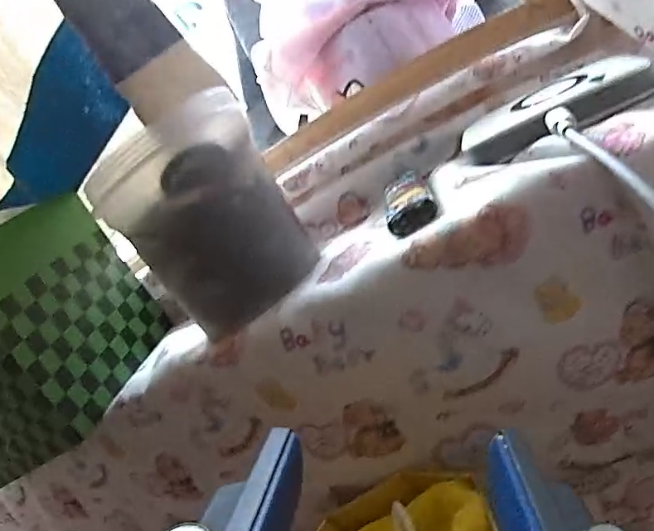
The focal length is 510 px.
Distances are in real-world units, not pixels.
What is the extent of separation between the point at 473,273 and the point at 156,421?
19.0 centimetres

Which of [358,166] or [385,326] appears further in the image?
[358,166]

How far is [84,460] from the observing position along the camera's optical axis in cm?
29.8

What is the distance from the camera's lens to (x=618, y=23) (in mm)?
214

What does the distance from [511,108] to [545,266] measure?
0.095 metres

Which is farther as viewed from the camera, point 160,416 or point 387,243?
point 160,416

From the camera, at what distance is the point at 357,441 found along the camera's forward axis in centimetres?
23.7

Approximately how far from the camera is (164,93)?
9.01 inches

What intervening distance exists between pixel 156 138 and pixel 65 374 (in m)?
0.151

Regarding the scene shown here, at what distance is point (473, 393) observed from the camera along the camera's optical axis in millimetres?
206

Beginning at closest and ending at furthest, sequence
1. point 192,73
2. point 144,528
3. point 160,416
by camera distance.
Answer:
point 192,73 < point 160,416 < point 144,528

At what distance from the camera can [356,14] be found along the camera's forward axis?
1.144 feet

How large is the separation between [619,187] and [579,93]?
5.3 cm

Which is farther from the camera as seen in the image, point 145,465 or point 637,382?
point 145,465

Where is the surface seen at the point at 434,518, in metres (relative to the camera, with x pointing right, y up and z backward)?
(0.046, -0.113, -0.204)

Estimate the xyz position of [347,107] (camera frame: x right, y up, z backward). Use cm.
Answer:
(1.2, 11.0, -34.2)

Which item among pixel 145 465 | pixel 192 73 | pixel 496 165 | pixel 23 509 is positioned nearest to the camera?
pixel 496 165

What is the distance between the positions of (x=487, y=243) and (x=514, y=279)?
18 millimetres

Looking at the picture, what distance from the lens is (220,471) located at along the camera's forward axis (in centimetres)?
26.8

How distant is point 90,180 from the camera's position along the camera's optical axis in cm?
22.2

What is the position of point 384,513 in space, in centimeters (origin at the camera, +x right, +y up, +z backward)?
(2.7, -12.7, -23.8)

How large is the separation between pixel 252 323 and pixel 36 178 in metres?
0.234

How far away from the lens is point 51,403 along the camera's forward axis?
0.824ft
